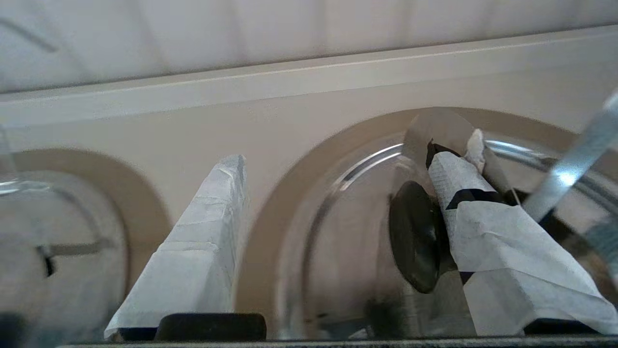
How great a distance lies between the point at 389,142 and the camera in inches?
8.13

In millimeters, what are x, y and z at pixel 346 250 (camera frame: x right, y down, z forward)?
(20, 41, 170)

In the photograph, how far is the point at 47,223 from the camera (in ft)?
0.638

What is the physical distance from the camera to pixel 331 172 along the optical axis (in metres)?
0.194

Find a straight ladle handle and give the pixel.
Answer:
(574, 165)

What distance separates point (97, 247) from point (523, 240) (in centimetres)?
20.9

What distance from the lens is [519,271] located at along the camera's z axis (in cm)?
6.8

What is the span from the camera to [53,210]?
0.200m

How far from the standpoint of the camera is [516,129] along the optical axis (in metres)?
0.205

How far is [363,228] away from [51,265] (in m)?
0.182

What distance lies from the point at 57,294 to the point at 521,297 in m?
0.213

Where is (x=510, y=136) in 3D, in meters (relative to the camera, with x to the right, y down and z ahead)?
(0.133, -0.026, 0.205)

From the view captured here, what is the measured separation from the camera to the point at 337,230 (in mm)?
175

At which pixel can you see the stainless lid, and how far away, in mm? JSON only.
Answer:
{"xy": [347, 232], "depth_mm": 175}

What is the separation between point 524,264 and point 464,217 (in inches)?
0.83

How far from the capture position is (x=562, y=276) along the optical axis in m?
0.066

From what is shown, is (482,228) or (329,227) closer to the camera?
(482,228)

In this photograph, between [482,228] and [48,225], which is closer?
[482,228]
